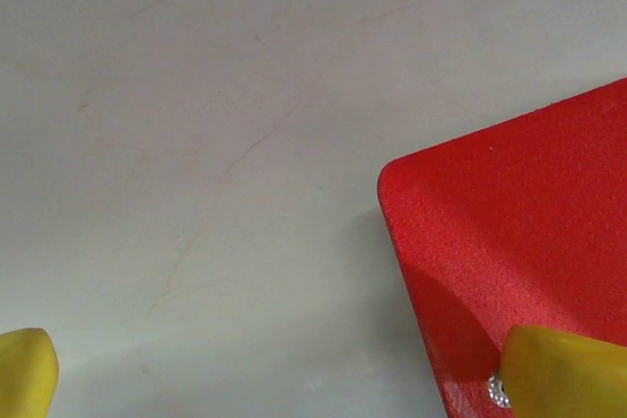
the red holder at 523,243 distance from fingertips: 64 millimeters
